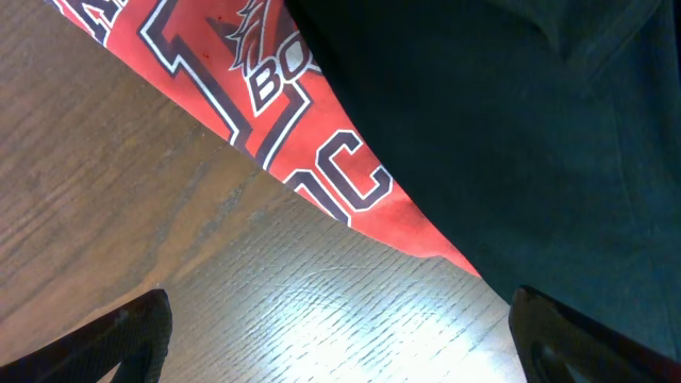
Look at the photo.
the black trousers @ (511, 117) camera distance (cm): 20.1
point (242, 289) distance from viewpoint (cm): 22.2
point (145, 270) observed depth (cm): 21.8
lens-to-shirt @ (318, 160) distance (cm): 20.5
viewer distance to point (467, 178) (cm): 20.5
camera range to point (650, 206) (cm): 20.5
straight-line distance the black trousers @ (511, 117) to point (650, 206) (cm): 10.1
